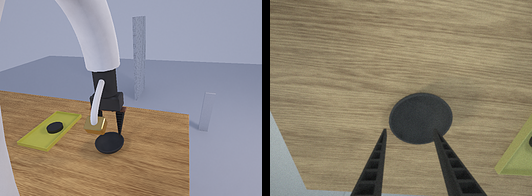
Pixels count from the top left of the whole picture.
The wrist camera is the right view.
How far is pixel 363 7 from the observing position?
5.60 inches

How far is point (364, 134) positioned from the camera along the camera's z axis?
23.3 centimetres

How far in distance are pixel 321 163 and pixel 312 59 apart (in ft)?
0.743

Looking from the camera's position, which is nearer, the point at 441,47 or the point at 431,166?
the point at 441,47

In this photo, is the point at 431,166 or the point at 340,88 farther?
the point at 431,166

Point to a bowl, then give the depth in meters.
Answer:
(420, 118), 0.210 meters

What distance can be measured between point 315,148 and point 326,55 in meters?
0.192

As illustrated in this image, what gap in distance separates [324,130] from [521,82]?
1.070ft

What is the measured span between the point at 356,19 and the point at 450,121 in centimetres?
18.1

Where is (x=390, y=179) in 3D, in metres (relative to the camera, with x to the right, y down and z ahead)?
(-0.025, 0.195, 0.300)

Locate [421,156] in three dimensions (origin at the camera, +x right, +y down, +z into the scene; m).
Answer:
(0.043, 0.121, 0.261)

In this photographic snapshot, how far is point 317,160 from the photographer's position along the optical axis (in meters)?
0.267

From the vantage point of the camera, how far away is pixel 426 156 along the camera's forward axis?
261mm

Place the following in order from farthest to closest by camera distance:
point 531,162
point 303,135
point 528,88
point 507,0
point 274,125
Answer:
point 274,125
point 531,162
point 303,135
point 528,88
point 507,0

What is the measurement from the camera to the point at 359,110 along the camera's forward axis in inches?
8.18

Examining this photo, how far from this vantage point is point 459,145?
9.71 inches

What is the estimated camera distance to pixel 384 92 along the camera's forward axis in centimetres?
19.3

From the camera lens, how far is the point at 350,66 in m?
0.173
